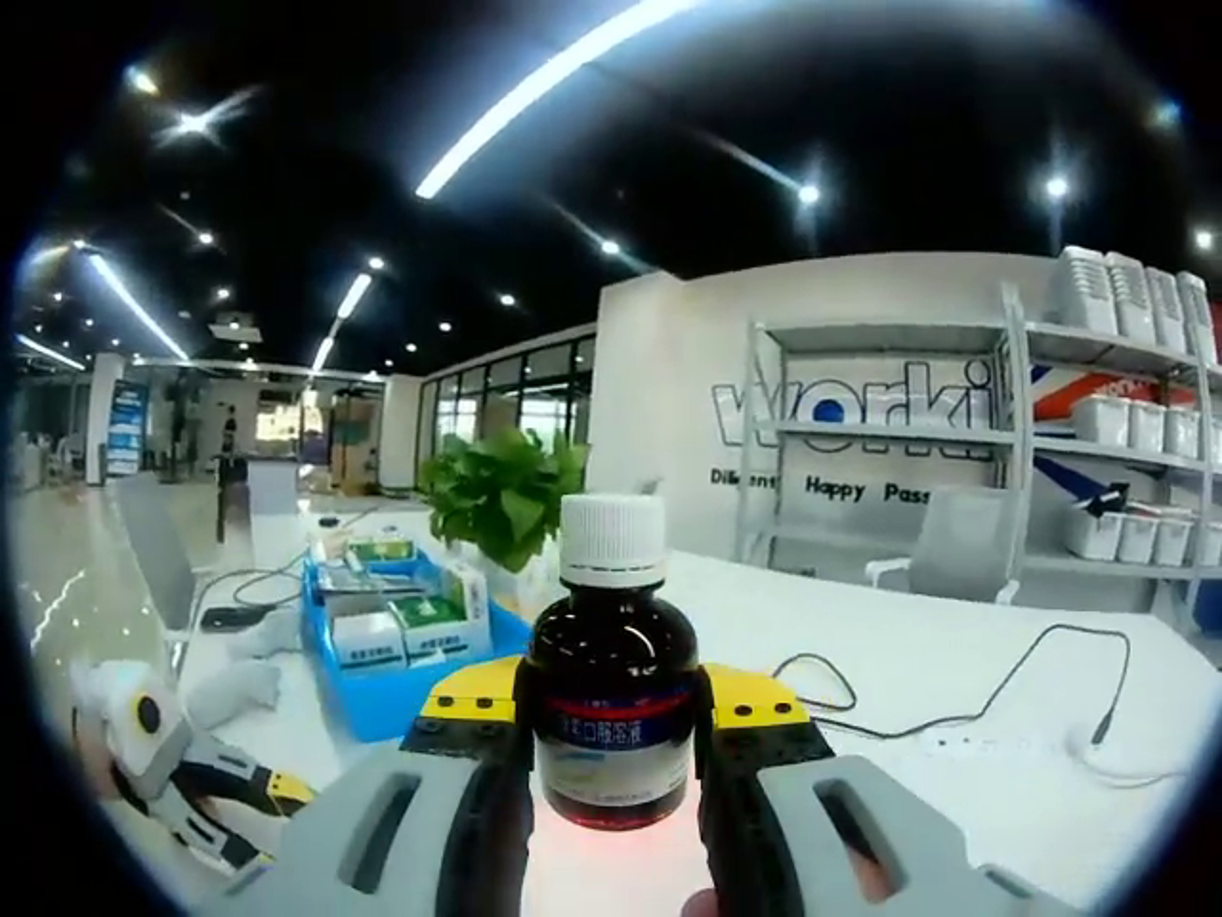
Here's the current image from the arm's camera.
Input: position of the dark medicine bottle wrt camera, x right, y down, z forward, units centimeters?
Output: (-0.3, 4.2, 8.8)
